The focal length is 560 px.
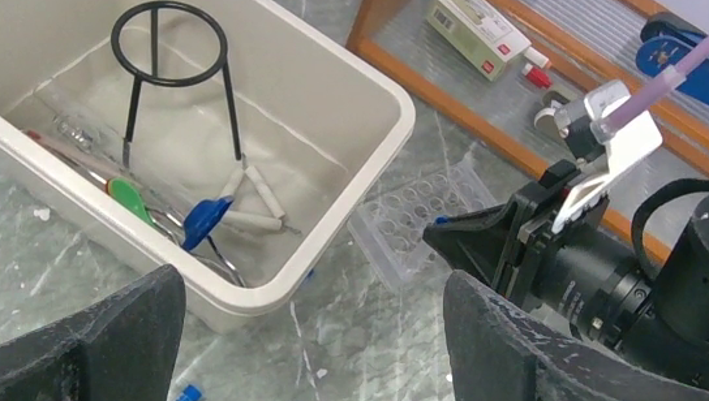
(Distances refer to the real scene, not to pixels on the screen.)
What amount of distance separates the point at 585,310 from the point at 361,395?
0.649 ft

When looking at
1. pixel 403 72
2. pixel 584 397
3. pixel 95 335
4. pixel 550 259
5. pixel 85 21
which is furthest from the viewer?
pixel 403 72

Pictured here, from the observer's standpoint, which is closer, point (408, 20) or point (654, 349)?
point (654, 349)

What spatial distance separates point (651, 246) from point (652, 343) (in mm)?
322

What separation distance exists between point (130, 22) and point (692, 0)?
74.3 cm

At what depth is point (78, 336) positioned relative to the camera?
0.302ft

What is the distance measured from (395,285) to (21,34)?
0.360m

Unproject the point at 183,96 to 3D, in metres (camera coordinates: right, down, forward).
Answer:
(-0.164, -0.099, 0.533)

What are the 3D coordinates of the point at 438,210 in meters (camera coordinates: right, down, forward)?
(0.082, 0.010, 0.559)

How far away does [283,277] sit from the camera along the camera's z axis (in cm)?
32.1

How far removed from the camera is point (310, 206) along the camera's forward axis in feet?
1.700

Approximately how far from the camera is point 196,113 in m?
0.531

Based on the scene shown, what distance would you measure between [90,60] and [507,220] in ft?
1.251

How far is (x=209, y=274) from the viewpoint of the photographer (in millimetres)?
311

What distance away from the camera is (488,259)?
391 millimetres

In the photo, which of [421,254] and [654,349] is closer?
[654,349]

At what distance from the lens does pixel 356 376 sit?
454 mm

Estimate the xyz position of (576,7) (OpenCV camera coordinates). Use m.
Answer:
(0.207, -0.181, 0.534)

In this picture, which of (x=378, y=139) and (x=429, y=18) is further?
(x=429, y=18)

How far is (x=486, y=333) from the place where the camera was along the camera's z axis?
0.107 metres

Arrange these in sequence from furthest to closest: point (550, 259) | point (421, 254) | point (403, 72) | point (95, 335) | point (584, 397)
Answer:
1. point (403, 72)
2. point (421, 254)
3. point (550, 259)
4. point (95, 335)
5. point (584, 397)

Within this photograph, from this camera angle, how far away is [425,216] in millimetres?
551

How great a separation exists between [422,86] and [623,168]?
0.332 meters
